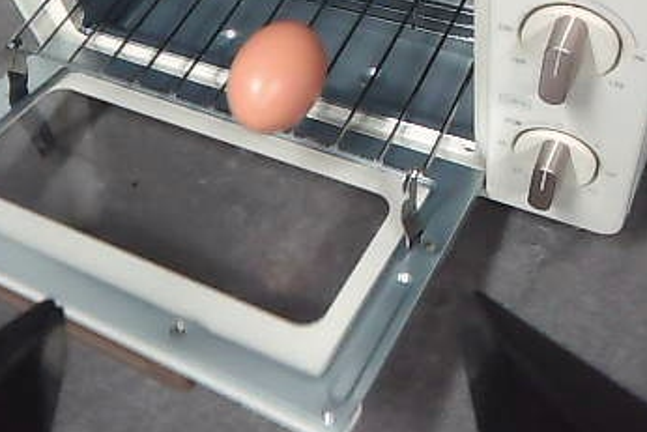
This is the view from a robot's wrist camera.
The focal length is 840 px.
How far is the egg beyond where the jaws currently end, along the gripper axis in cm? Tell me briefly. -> 25.2 cm forward.
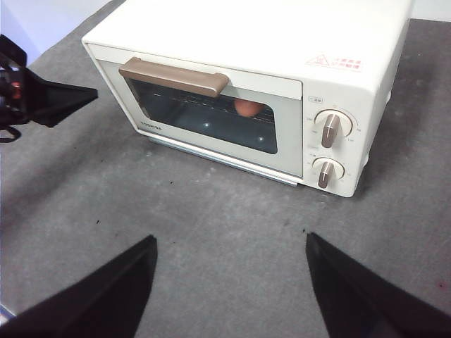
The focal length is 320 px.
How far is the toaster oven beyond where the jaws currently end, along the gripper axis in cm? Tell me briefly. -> 22.4 cm forward.
